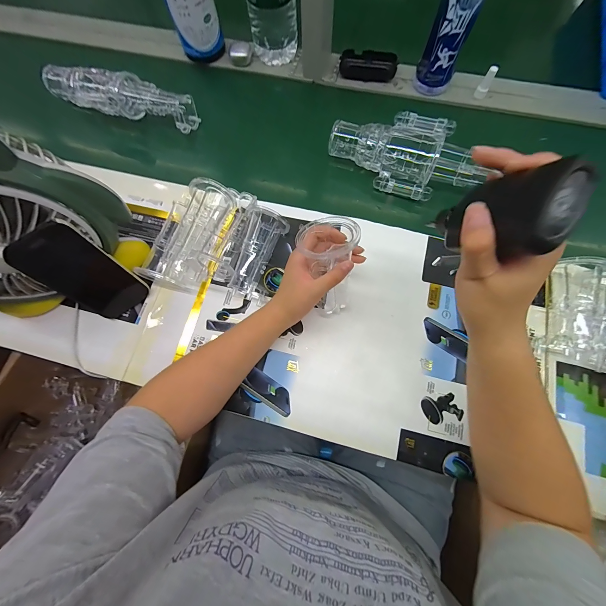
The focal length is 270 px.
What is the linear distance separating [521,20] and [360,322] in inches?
35.24

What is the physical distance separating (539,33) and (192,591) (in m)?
1.196

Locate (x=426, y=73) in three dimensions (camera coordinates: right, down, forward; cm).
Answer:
(22.8, -42.3, 50.1)

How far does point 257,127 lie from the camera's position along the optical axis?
68.6 cm

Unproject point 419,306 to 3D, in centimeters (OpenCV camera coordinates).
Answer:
(17.4, 0.5, 40.8)

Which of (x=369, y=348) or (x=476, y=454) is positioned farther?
(x=369, y=348)

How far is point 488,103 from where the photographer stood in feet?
1.725

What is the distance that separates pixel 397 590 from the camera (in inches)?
9.09

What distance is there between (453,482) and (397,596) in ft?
1.118

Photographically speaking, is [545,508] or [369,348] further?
[369,348]

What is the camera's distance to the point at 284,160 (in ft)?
2.557

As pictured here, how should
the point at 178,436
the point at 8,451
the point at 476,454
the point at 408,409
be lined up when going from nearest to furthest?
the point at 476,454 → the point at 178,436 → the point at 408,409 → the point at 8,451

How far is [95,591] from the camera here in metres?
0.177

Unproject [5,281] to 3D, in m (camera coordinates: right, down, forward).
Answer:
(-0.389, -0.028, 0.356)

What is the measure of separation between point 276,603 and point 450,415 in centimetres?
28.6

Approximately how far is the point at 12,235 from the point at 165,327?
195mm

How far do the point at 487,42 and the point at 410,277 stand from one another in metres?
0.797

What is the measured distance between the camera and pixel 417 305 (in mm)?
408

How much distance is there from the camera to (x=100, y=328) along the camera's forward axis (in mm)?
420

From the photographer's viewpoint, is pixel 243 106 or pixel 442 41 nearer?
pixel 442 41

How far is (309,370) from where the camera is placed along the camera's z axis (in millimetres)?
392

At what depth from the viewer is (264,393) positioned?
38.3 cm

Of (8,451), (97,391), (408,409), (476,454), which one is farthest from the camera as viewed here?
(97,391)
